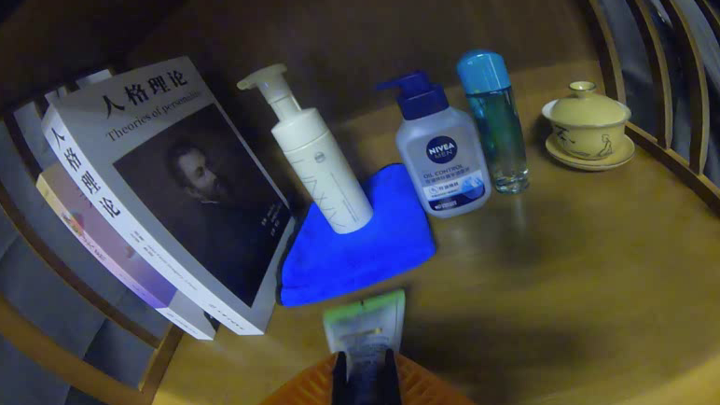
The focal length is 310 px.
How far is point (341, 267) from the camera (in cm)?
23.1
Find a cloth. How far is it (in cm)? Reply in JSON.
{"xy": [339, 262], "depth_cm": 23.4}
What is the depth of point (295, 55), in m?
0.255
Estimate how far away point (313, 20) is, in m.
0.226
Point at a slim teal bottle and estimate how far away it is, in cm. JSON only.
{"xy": [479, 66], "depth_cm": 16.5}
